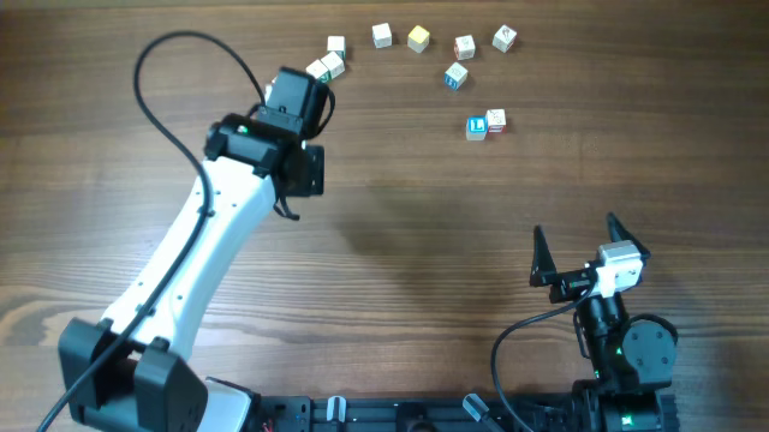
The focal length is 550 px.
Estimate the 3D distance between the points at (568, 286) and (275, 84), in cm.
42.0
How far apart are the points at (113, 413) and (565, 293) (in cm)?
50.6
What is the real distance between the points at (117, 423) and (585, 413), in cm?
50.9
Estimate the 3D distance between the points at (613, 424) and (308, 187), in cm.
45.5
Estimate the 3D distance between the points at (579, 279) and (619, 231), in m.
0.10
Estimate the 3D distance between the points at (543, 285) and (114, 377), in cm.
50.3
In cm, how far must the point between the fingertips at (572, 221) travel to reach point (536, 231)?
5.2
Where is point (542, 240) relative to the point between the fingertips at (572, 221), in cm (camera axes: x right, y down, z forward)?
-4.8, 2.5, -2.4
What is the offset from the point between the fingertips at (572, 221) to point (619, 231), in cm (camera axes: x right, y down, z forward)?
5.2, 1.2, -2.5
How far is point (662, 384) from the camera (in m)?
0.57
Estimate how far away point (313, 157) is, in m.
0.70
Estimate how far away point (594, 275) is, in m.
0.68
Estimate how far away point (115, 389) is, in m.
0.44
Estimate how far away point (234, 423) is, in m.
0.66
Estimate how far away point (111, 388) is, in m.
0.44
